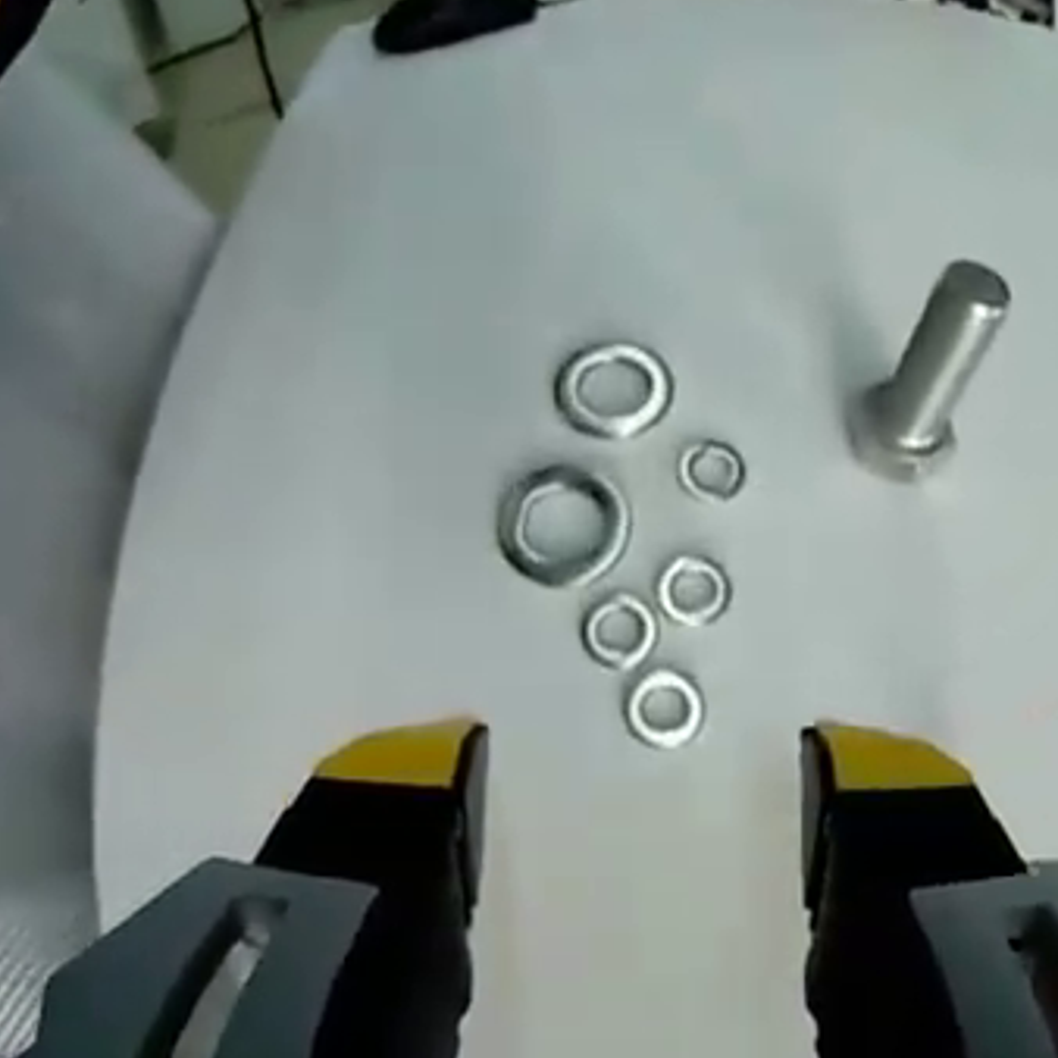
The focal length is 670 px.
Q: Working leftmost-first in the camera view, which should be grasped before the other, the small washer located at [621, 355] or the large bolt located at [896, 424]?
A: the small washer
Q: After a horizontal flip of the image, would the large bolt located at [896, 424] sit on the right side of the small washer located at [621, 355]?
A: no
